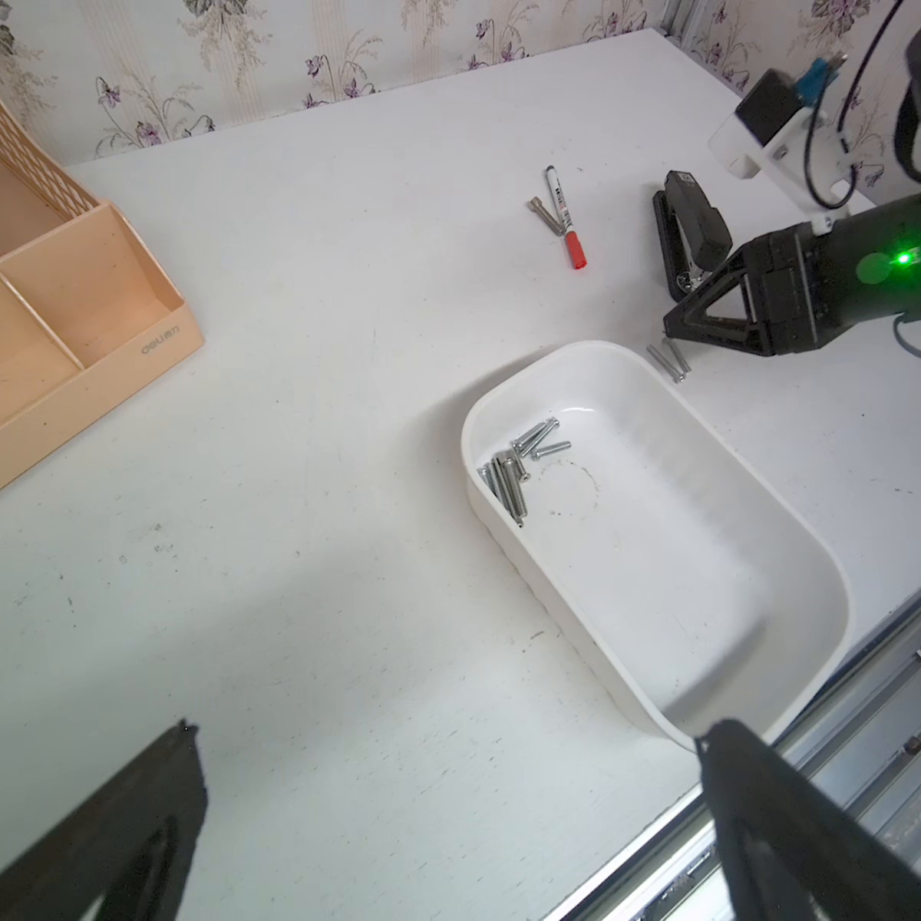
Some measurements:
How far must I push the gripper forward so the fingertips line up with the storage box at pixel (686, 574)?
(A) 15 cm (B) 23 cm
B
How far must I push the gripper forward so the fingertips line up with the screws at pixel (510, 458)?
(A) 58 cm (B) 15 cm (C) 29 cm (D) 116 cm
C
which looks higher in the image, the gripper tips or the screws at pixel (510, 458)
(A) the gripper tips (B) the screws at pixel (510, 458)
B
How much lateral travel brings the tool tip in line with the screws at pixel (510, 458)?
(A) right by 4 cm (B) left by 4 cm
A
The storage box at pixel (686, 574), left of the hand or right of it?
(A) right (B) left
A
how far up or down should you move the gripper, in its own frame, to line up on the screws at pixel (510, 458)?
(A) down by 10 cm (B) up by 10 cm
A
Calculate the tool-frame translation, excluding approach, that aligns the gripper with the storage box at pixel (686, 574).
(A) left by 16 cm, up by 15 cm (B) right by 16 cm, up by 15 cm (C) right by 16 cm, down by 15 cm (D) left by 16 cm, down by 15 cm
C
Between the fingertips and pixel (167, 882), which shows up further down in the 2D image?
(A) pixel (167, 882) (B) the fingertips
A
